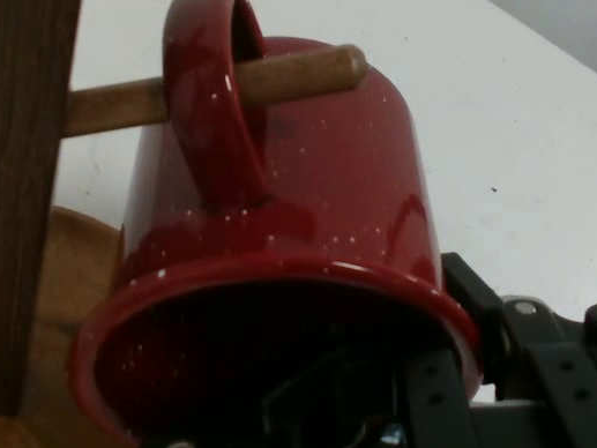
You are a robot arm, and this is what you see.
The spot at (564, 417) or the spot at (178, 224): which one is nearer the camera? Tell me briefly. That's the spot at (564, 417).
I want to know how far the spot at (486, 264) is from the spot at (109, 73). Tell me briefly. My estimate is 0.219 metres.
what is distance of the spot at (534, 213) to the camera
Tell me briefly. 0.402 metres or so.
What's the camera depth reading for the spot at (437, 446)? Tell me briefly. The depth is 0.099 metres.
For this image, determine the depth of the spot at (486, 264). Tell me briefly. About 0.361 metres.
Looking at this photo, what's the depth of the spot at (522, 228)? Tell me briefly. It's about 0.390 metres away.
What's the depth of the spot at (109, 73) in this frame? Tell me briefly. 0.365 metres, roughly.
